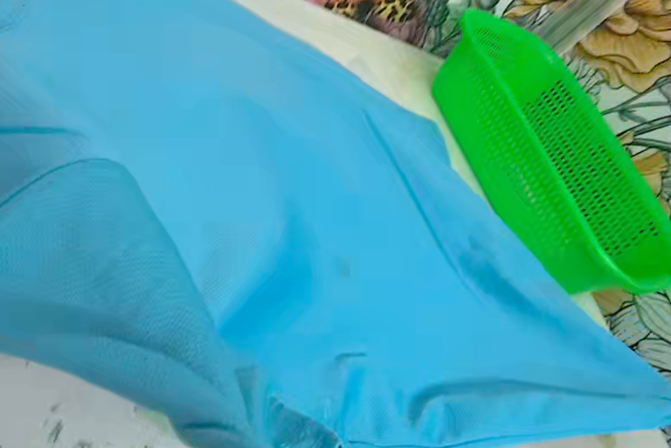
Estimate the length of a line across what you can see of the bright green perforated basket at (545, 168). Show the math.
Physical size: about 32.9 cm
Edge pixels: (461, 35), (637, 292)
Size in pixels = sqrt((637 - 461)^2 + (292 - 35)^2) = 311 px
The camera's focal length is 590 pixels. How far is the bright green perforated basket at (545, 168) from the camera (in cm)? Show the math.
Distance from the camera = focal length * physical size / size in pixels = 590 * 32.9 / 311 = 62.4 cm
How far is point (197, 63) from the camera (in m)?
0.280
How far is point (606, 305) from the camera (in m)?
0.809
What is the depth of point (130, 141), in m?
0.242
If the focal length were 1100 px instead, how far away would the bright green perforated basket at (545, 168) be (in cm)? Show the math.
Distance from the camera = focal length * physical size / size in pixels = 1100 * 32.9 / 311 = 116.4 cm
